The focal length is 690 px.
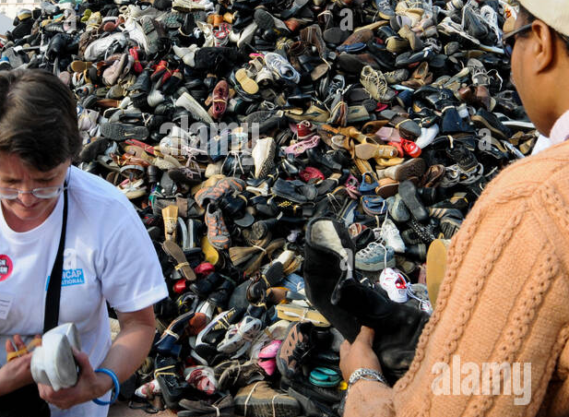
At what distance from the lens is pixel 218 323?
566 cm

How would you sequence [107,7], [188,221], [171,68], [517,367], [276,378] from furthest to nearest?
[107,7] > [171,68] > [188,221] > [276,378] > [517,367]

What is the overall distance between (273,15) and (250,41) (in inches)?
21.5

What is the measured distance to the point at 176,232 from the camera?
6.18m

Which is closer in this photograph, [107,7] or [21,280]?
[21,280]

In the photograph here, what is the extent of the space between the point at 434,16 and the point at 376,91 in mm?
1917

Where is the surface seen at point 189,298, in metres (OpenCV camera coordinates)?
(-0.81, 0.76, 5.84)

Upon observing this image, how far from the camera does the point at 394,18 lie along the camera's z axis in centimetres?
838

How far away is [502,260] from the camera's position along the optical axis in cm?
121

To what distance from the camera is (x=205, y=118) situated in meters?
7.04

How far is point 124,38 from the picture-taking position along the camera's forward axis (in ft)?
26.4

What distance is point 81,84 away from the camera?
7848 millimetres

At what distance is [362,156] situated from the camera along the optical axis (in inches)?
265

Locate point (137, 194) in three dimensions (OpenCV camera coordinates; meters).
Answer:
(-1.40, -0.14, 6.48)

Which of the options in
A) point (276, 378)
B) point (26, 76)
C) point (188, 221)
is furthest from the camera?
point (188, 221)

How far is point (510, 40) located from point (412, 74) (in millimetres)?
6492

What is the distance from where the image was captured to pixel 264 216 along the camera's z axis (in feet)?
20.6

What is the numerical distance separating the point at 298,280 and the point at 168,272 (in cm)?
113

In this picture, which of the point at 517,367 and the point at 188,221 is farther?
the point at 188,221

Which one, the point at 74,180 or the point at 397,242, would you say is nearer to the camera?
the point at 74,180

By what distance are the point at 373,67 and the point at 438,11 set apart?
171cm

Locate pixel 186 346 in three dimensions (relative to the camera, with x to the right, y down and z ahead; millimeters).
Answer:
(-803, 1119, 5606)

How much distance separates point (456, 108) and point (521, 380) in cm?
642
